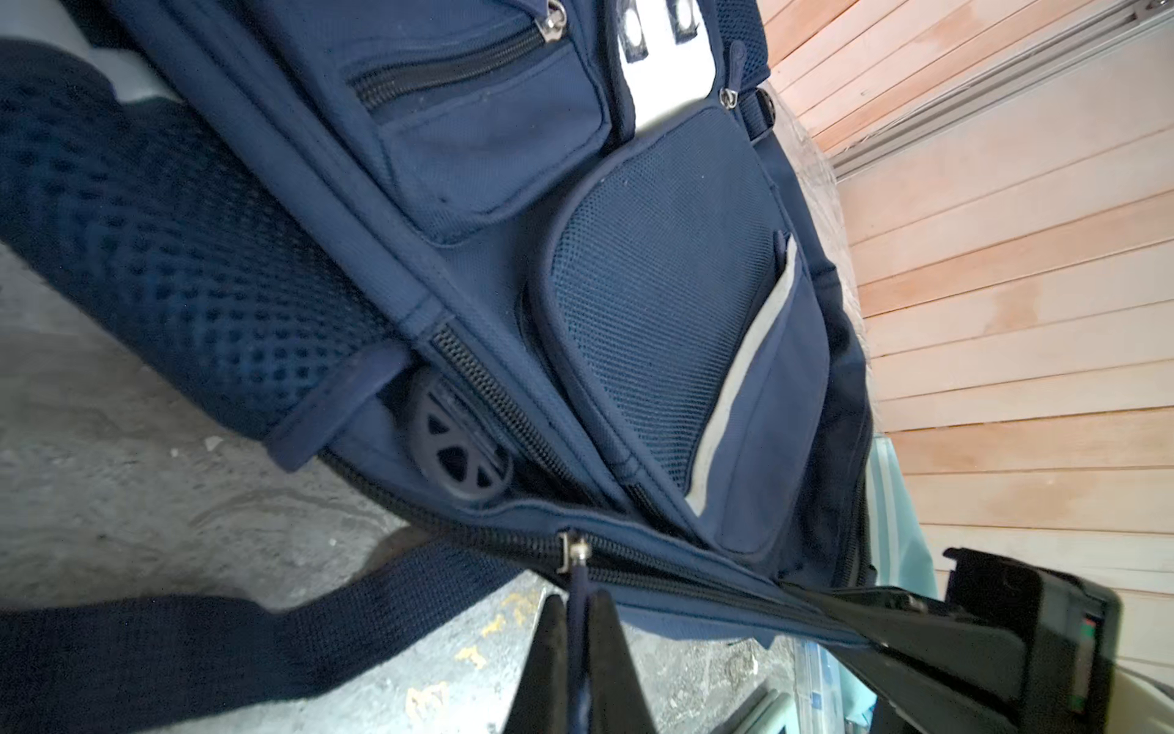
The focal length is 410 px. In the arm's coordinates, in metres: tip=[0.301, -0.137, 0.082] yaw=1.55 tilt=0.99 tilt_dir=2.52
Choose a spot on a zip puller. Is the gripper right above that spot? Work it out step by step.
Zip puller: pixel (572, 551)
Where the gripper would land: (444, 579)
Error right in the image ≈ 0.005 m
Error up in the image ≈ 0.012 m
Image right, in the arm's axes = (cos(yaw), sin(yaw)) = (cos(1.55), sin(1.55)) = (0.021, 1.000)
Image up, in the arm's axes = (-sin(yaw), cos(yaw)) = (-1.000, 0.021)
Move = error right × image right + error up × image up = 0.005 × (0.021, 1.000) + 0.012 × (-1.000, 0.021) = (-0.012, 0.005) m
New position = tip + move = (0.301, -0.137) + (-0.012, 0.005) = (0.289, -0.132) m
Distance to move = √((-0.012)² + 0.005²) = 0.013 m
Lined up (within 0.02 m)? 0.013 < 0.02, so yes
